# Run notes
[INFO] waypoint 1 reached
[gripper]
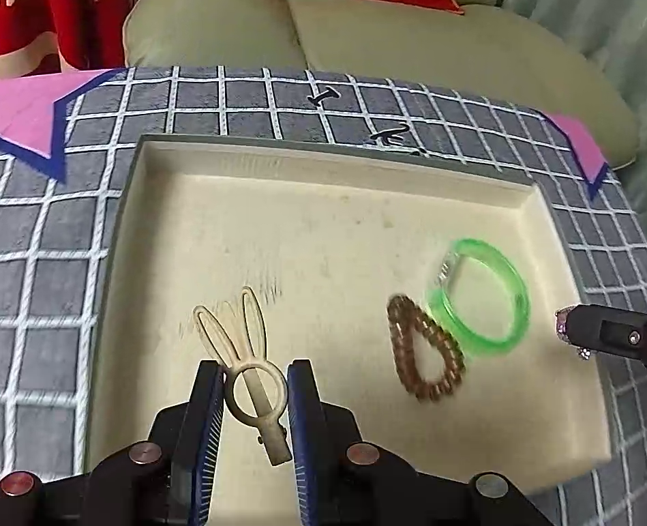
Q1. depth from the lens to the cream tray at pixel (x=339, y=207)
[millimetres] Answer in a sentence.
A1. I'd estimate 273 mm.

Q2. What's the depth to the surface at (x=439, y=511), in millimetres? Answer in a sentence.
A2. It's about 64 mm away.

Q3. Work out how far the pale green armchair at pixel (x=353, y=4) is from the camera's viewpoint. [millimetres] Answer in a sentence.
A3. The pale green armchair at pixel (x=353, y=4) sits about 697 mm away.

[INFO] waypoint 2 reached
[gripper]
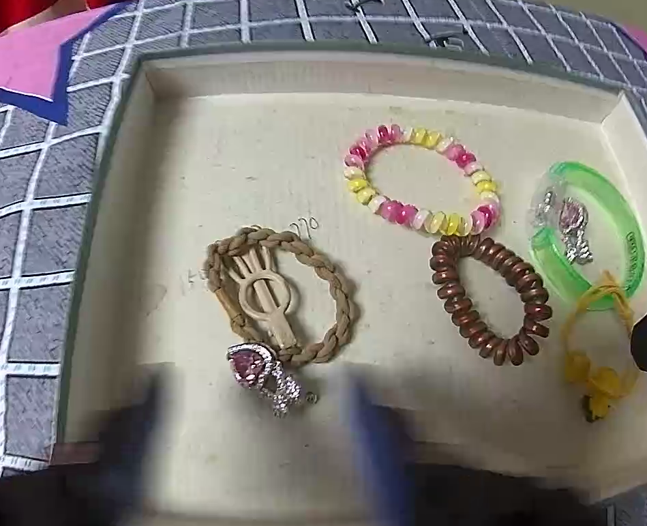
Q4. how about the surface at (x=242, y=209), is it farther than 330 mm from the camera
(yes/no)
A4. no

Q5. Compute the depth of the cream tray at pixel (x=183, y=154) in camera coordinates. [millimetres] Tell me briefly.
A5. Roughly 192 mm from the viewpoint.

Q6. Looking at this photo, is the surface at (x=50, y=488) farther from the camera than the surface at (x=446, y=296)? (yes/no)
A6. no

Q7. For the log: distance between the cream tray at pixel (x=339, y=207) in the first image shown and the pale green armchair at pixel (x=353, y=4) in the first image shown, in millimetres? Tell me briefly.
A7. Close to 624 mm.

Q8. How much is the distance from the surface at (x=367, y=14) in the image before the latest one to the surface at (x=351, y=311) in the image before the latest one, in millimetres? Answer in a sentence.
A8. That's roughly 663 mm.

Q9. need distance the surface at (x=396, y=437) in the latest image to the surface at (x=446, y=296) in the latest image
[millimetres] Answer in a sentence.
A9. The distance is about 82 mm.

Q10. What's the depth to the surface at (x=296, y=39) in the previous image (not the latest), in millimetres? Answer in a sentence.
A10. The surface at (x=296, y=39) in the previous image (not the latest) sits about 570 mm away.

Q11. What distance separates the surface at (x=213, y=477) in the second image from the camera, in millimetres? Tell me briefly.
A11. Roughly 137 mm.

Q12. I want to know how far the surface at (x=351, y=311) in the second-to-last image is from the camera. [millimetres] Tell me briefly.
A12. Somewhere near 236 mm.

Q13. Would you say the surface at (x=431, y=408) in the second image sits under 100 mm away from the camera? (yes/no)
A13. no

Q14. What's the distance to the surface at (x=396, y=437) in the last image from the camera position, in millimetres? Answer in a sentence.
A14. Its depth is about 89 mm.

